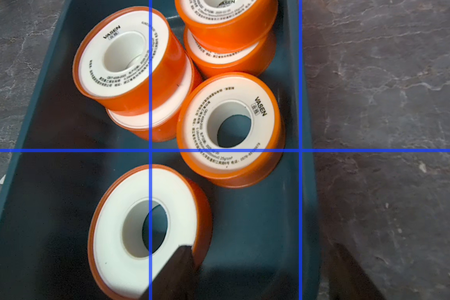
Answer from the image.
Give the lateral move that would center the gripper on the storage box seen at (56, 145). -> left 0.128 m
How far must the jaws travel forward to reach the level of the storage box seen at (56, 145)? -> ~0.077 m
